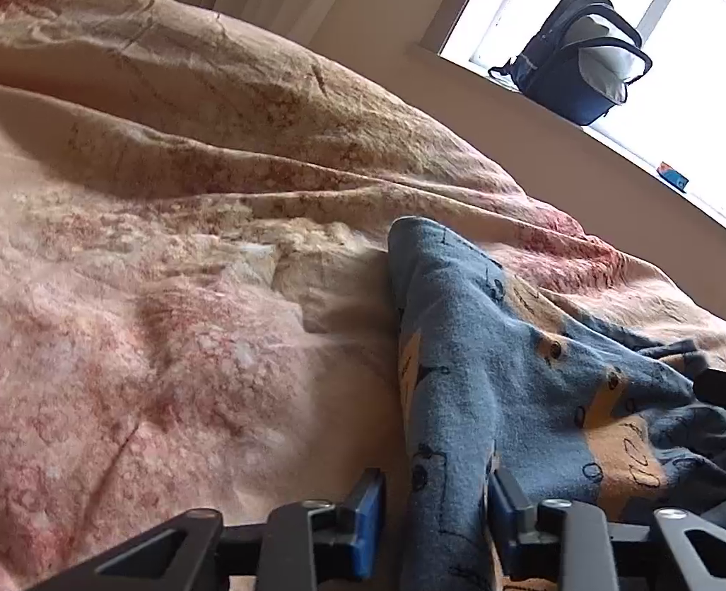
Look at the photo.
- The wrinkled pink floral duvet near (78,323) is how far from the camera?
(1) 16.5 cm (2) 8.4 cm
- 1
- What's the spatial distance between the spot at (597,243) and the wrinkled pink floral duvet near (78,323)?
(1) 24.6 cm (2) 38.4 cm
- 2
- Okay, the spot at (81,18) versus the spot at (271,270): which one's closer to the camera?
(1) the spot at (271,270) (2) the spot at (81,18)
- 1
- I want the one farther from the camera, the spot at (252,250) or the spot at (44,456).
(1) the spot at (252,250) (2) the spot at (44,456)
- 1
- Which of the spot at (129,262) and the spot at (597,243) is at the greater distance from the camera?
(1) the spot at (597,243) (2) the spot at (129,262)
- 1
